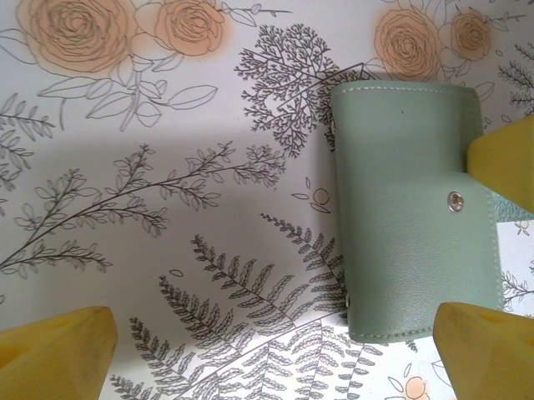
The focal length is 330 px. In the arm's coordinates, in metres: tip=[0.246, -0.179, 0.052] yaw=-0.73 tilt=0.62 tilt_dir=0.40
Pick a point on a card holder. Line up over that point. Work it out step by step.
Card holder: pixel (417, 208)
Spot straight below the gripper: (247, 295)
Offset right in the image ≈ 0.066 m
Offset up in the image ≈ 0.034 m
Image right, in the arm's axes = (cos(yaw), sin(yaw)) = (cos(-0.73), sin(-0.73)) = (0.745, -0.667)
Image up, in the arm's axes = (-sin(yaw), cos(yaw)) = (0.667, 0.745)
Move = offset right * image right + offset up * image up = 0.066 * (0.745, -0.667) + 0.034 * (0.667, 0.745) = (0.072, -0.019) m
New position = tip + move = (0.246, -0.179) + (0.072, -0.019) = (0.318, -0.198) m
Distance to move = sqrt(0.072^2 + (-0.019)^2) = 0.074 m
Lined up before moving (within 0.02 m)? 0.074 >= 0.02, so no
